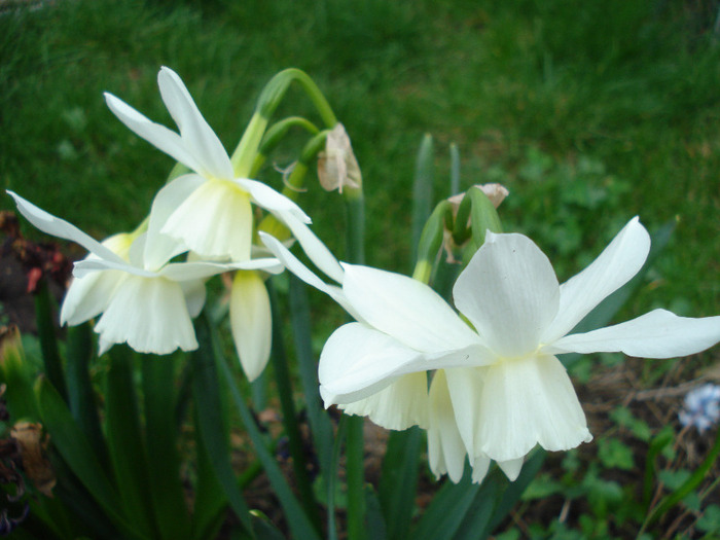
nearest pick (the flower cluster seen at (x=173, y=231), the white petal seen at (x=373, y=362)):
The white petal
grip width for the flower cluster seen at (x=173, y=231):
2.3 inches
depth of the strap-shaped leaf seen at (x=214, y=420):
9.5 inches
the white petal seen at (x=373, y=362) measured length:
1.1 inches
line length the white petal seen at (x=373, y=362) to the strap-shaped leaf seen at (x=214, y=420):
3.3 inches
